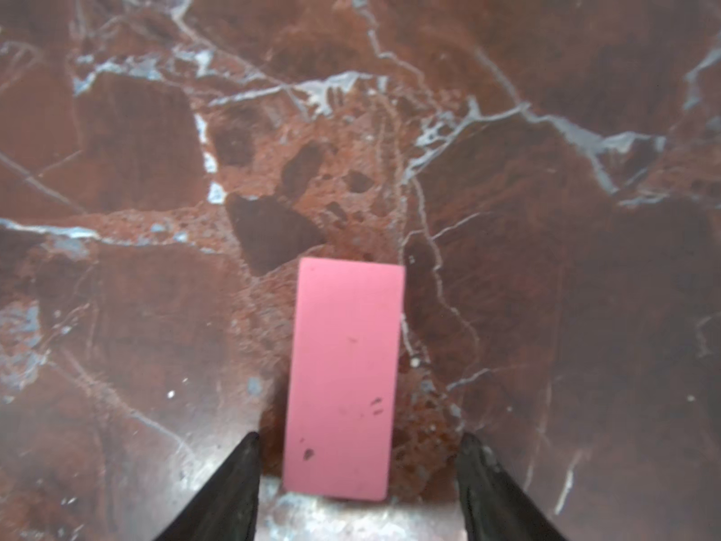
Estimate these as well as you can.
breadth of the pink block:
0.029 meters
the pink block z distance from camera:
0.083 meters
